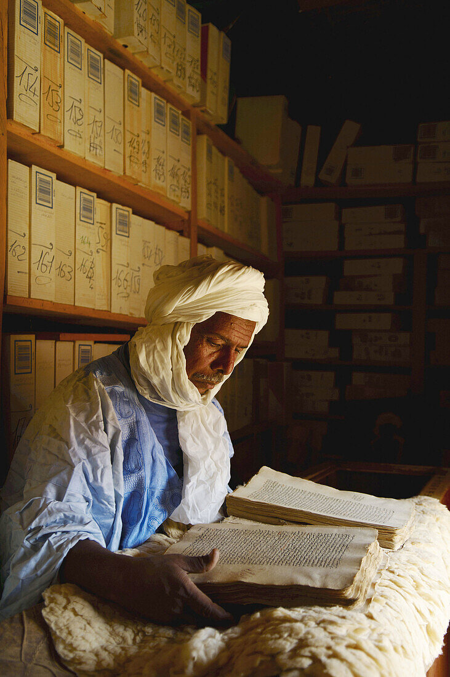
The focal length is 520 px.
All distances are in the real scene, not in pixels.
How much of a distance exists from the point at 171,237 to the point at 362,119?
7.09 ft

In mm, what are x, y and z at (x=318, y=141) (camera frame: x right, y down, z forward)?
(565, -1192, 3164)

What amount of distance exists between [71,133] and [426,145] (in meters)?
2.33

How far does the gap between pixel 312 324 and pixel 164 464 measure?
248cm

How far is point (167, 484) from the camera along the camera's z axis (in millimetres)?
1028

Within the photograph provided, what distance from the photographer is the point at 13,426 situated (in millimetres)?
1206

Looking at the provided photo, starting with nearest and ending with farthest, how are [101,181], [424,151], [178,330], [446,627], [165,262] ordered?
[446,627], [178,330], [101,181], [165,262], [424,151]

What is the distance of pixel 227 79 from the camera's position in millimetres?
2201

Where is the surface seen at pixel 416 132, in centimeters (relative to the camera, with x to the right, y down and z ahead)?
(118, -127, 323)

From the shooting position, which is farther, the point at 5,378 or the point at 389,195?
the point at 389,195

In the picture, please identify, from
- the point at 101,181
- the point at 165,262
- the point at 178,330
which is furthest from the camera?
the point at 165,262

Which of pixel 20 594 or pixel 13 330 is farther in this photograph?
pixel 13 330

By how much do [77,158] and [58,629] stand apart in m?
1.09

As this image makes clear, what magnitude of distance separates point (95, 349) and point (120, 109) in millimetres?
701

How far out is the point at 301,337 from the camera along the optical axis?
3191 mm

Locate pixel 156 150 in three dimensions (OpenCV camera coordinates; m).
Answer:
(-0.22, -0.61, 1.70)

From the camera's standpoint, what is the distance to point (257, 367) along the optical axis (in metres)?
2.73

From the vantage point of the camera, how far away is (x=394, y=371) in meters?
3.27

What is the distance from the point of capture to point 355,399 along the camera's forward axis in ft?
10.0

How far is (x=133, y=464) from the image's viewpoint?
3.13 ft

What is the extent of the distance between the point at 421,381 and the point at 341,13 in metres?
2.08

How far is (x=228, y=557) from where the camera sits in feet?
2.30

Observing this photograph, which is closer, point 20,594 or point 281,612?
point 281,612
